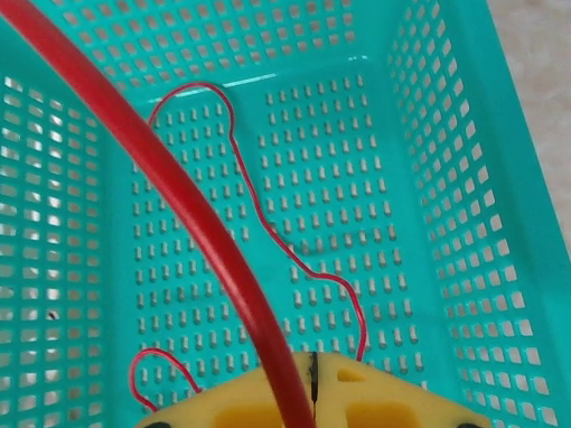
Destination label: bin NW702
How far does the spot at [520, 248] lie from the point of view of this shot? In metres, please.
0.159

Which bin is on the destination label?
Bin NW702

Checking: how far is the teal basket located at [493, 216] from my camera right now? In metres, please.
0.184

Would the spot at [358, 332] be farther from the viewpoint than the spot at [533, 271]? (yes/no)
yes

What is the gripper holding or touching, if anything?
A red cord or cable runs right up against the yellow gripper, but it isn't clear whether the gripper is holding it.

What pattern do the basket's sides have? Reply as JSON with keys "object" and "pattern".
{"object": "basket sides", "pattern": "rows of small rectangular holes"}

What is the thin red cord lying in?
It is lying in a teal plastic basket with holes in it.

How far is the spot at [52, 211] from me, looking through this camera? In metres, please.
0.258

